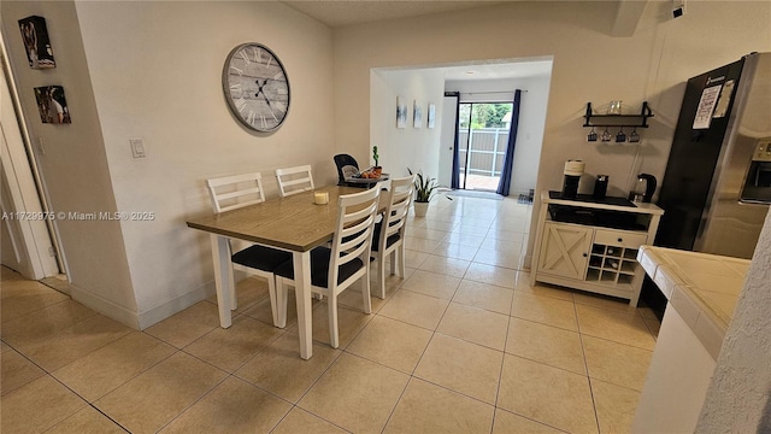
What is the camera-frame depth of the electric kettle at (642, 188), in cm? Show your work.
Edges: (648, 173), (638, 201)
Actual span parallel to the image plane: about 23.9 cm
Apparent span = sqrt((648 - 638)^2 + (201 - 173)^2) = 30 px
Focal length: about 320 px
Depth = focal length * actual span / apparent span = 320 * 23.9 / 30 = 254.9 cm
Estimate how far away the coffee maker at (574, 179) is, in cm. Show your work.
Edges: (576, 159), (570, 198)
Actual span parallel to the image plane: about 32.3 cm
Apparent span = sqrt((576 - 570)^2 + (198 - 159)^2) = 39 px
Depth = focal length * actual span / apparent span = 320 * 32.3 / 39 = 265.0 cm
